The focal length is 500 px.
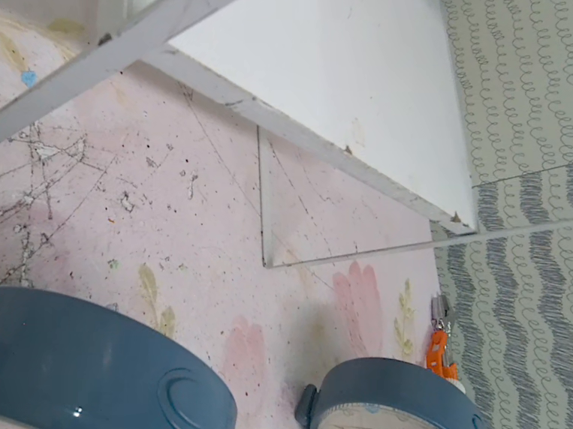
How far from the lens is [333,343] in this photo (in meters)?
0.51

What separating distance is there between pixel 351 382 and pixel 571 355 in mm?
483

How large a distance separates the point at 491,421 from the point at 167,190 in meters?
0.65

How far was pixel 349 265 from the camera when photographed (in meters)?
0.56

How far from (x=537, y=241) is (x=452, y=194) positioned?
54.2 centimetres

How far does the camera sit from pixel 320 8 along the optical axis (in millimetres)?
219

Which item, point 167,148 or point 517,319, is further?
point 517,319

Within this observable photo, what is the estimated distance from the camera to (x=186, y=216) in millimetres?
363

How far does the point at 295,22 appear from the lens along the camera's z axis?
0.20 metres

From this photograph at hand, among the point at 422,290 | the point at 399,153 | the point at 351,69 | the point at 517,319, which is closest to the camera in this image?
the point at 351,69

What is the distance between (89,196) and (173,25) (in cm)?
20.2

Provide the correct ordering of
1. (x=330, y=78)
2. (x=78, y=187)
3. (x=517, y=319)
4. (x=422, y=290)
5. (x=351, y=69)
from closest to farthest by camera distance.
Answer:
(x=330, y=78) < (x=351, y=69) < (x=78, y=187) < (x=422, y=290) < (x=517, y=319)

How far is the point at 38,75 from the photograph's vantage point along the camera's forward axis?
0.901ft

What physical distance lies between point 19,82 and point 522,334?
746mm

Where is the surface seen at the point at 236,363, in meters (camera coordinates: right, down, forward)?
(-0.040, 0.103, 0.381)

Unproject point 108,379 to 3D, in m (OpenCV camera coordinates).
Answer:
(-0.055, 0.047, 0.149)

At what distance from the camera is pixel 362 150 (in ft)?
0.74

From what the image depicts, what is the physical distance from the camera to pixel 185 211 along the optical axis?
36.2cm

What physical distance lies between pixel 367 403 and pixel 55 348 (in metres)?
0.28

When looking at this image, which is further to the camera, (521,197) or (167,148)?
(521,197)

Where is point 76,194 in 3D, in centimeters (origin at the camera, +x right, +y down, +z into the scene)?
(-12.6, -1.1, 28.5)

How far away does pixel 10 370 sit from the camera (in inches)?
5.62
